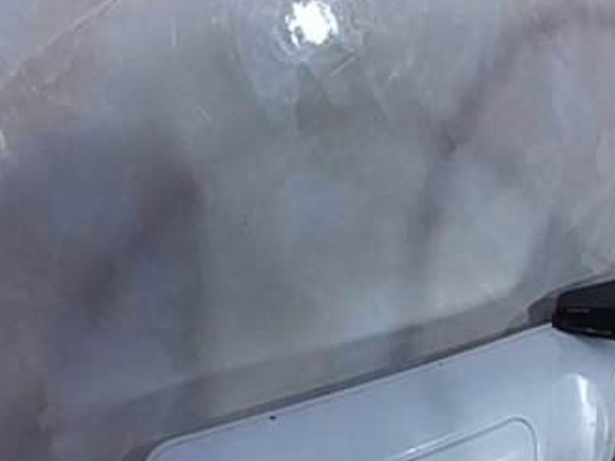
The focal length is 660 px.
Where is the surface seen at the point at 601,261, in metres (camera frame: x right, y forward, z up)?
(0.079, 0.164, -0.008)

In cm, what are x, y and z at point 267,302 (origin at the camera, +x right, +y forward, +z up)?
(-0.7, 12.0, -1.3)

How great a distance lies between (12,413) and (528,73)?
0.442ft

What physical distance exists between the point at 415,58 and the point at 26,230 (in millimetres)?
85

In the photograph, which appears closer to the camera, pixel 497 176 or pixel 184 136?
pixel 184 136

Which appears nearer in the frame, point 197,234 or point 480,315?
point 197,234

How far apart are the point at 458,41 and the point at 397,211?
4.2 cm

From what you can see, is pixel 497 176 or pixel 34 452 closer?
pixel 34 452

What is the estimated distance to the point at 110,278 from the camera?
107 millimetres

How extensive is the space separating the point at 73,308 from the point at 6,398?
0.019 m

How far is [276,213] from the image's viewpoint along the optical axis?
0.398 feet

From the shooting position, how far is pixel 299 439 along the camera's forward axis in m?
0.106

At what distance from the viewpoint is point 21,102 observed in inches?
3.94

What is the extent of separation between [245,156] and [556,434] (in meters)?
0.083

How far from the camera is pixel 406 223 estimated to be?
0.134 metres

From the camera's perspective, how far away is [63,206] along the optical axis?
0.340 feet

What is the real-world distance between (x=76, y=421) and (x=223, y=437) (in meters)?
0.026

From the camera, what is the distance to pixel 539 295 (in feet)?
0.502

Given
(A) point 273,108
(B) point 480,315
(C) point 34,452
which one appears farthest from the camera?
(B) point 480,315

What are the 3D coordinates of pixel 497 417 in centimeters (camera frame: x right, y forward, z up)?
(3.6, 11.7, -3.6)

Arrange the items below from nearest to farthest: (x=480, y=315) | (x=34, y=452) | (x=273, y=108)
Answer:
(x=34, y=452) < (x=273, y=108) < (x=480, y=315)

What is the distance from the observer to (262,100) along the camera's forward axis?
120 millimetres

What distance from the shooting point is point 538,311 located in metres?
0.153
